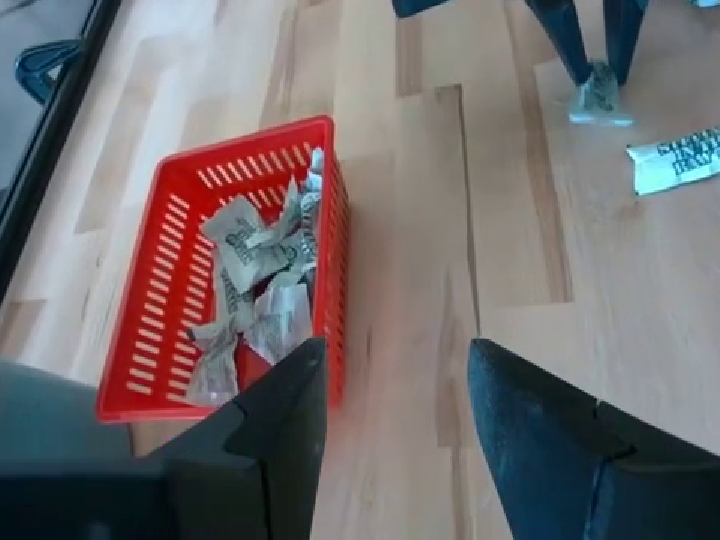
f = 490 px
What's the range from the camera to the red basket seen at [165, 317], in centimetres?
26.3 cm

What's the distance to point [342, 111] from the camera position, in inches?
13.1 in

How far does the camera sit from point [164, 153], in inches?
15.1 in

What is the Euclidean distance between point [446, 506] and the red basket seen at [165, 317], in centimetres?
17.1 cm

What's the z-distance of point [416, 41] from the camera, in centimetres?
33.8 cm

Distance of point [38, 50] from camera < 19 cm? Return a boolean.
false

